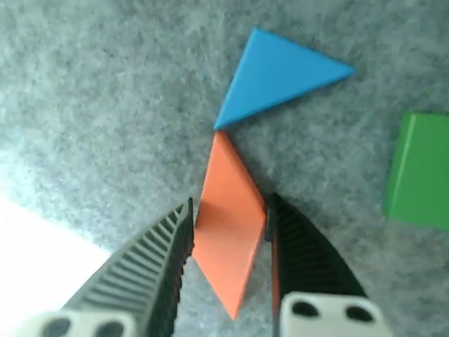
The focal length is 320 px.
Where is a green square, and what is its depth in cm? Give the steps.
Position in the image: (421, 173)
Endpoints: (416, 113), (416, 224)
Size in pixels = 224 - 113 = 111 px
True size ≈ 3.5 cm
Distance from the camera = focal length * true size / size in pixels = 320 * 3.5 / 111 = 10.1 cm
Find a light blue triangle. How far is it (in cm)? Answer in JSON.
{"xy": [277, 74], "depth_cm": 10.0}
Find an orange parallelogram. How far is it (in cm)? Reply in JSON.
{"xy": [228, 241], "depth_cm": 11.9}
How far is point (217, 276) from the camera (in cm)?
12.5
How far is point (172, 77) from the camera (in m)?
0.11
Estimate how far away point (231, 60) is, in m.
0.10
